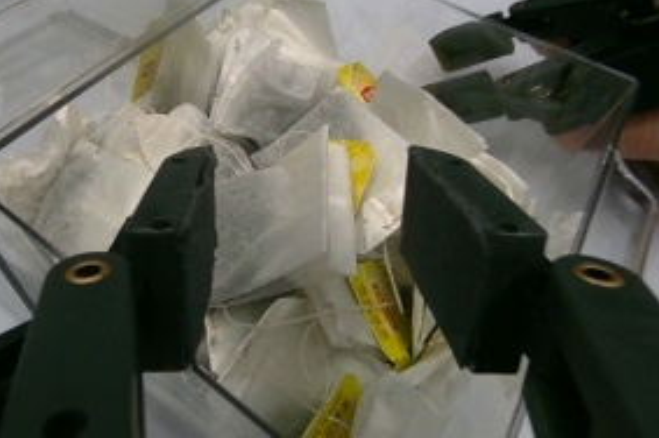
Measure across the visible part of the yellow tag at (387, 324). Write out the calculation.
True size ≈ 2.8 cm
Edge pixels: (361, 262), (405, 365)
Apparent size = √((405 − 361)² + (365 − 262)²) = 112 px
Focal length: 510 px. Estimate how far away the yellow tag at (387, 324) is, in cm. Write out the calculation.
Distance from the camera = focal length × true size / apparent size = 510 × 2.8 / 112 = 12.8 cm
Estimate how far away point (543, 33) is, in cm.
25.7
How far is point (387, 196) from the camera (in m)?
0.145
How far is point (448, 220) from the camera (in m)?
0.081
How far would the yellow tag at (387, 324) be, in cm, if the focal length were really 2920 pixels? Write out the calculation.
Distance from the camera = focal length × true size / apparent size = 2920 × 2.8 / 112 = 73.0 cm
